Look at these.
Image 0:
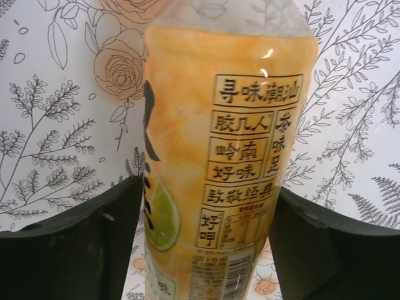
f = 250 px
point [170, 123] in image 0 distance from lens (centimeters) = 8
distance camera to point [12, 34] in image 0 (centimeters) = 11
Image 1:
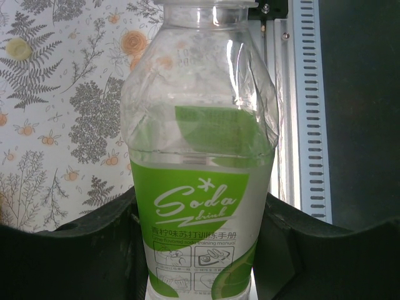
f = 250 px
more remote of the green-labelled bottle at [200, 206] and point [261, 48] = point [261, 48]
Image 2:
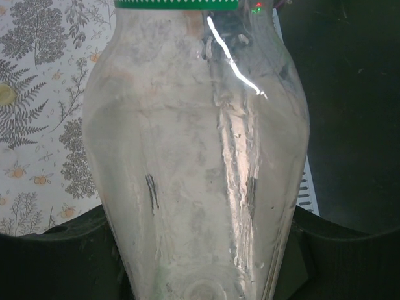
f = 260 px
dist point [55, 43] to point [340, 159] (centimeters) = 49
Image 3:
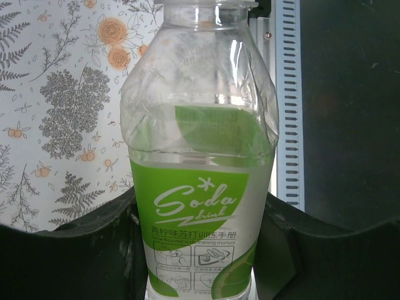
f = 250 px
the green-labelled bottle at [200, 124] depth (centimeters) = 7
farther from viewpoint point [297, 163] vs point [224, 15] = point [297, 163]
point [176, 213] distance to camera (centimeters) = 9
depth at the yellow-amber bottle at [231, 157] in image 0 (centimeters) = 8
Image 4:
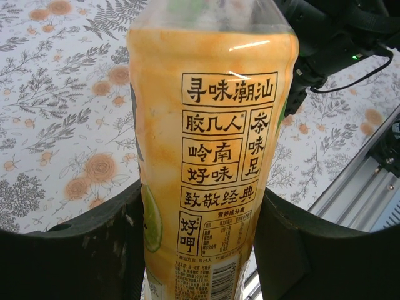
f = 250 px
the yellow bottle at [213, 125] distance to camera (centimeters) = 8
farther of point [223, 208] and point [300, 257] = point [223, 208]
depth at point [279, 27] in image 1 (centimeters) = 37
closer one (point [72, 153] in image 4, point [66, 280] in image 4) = point [66, 280] in image 4
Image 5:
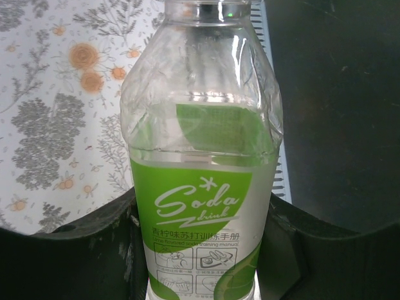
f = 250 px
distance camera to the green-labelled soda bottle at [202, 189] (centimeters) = 8
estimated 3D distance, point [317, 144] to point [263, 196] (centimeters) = 33
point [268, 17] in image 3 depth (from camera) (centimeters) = 37
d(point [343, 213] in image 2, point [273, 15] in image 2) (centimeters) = 35
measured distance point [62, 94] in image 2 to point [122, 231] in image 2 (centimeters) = 37
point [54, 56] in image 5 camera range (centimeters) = 35
